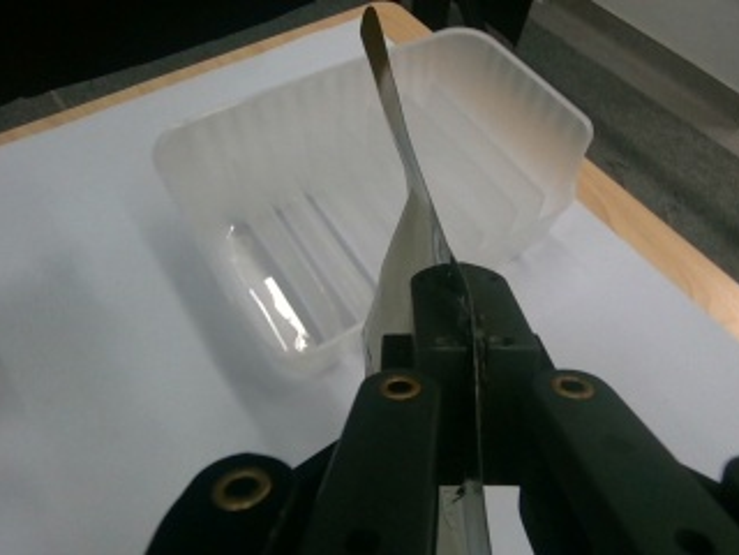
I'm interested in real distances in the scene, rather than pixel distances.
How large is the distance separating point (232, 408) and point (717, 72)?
5.455 feet

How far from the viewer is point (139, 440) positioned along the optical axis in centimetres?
28.9

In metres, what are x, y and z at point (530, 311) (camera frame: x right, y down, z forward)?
(0.109, 0.023, 0.331)

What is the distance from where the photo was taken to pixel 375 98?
34.3 cm

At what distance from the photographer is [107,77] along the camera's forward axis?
133.1cm

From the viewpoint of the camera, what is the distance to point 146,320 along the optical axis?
326 millimetres

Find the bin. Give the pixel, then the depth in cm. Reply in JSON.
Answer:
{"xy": [499, 139], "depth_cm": 35.6}

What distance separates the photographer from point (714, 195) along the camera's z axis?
1243 mm

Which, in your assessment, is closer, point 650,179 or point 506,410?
point 506,410

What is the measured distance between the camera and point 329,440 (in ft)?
0.945

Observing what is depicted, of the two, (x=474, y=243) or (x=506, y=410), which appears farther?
(x=474, y=243)

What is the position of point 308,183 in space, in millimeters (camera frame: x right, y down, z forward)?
(-43, -66, 362)

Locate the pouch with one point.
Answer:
(414,209)

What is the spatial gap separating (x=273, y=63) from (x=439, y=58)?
183mm

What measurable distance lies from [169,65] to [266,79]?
42.07 inches

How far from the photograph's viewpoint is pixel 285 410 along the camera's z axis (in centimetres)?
29.7

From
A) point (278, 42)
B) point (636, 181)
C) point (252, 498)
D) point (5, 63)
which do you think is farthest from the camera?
point (636, 181)

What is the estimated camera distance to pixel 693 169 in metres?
1.289

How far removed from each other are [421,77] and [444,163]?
0.068 metres
